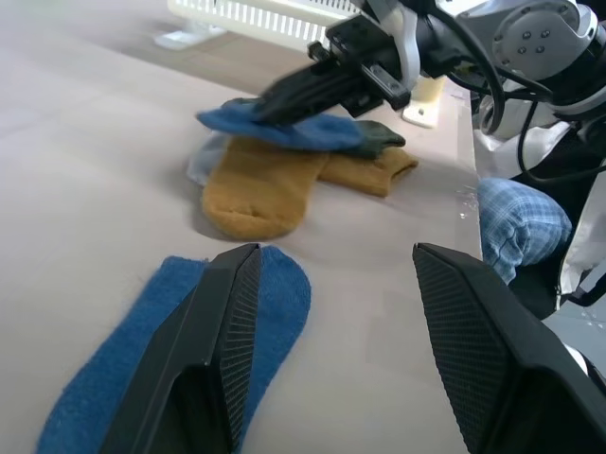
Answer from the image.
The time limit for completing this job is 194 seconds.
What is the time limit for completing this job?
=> The time limit is 194 seconds.
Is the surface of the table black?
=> No, the surface of the table is pale.
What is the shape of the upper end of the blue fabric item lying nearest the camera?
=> Rounded
In this picture, how far from the camera is the mustard-yellow sock located at (271, 184) in mm?
=> 269 mm
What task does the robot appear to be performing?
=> Sorting or pairing socks
